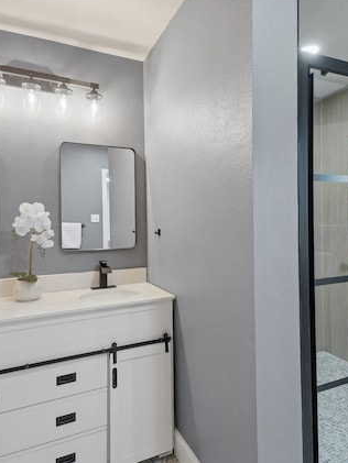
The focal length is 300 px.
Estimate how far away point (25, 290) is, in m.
1.75
